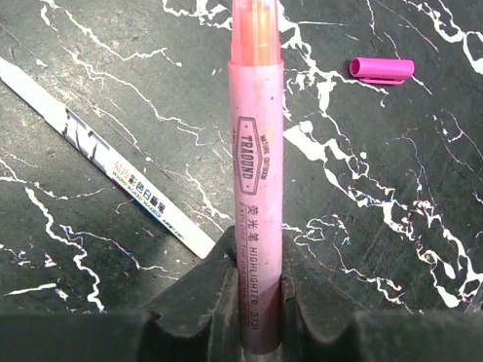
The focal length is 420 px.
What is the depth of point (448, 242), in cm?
29.0
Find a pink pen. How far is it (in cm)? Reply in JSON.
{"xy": [255, 64], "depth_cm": 8.0}
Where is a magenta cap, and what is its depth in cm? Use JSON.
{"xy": [370, 69], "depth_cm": 24.3}
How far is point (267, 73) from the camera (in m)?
0.081
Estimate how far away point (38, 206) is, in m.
0.175
